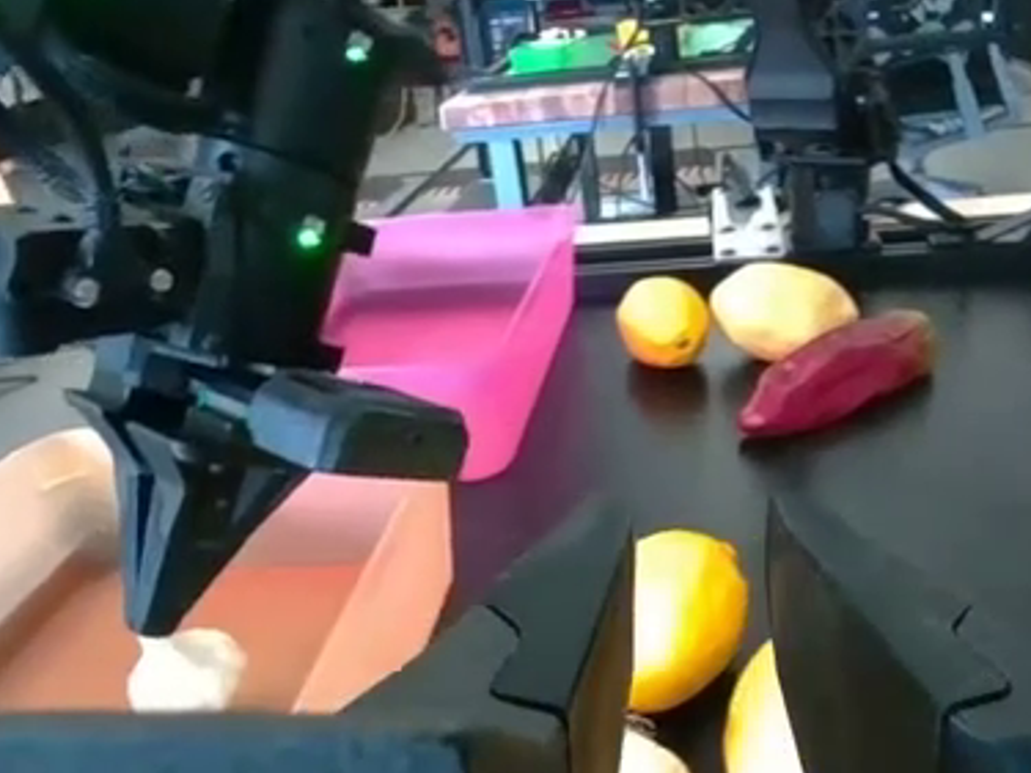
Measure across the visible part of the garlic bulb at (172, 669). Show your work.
True span ≈ 3.6 cm
Edge pixels: (133, 669), (243, 669)
Span in pixels = 243 - 133 = 110 px
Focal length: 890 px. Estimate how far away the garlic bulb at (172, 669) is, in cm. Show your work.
Distance = focal length × true span / span in pixels = 890 × 3.6 / 110 = 29.1 cm
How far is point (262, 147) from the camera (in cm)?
26.3
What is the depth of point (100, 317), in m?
0.235
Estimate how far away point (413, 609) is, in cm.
31.9
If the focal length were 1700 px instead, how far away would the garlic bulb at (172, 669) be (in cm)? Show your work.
Distance = focal length × true span / span in pixels = 1700 × 3.6 / 110 = 55.6 cm
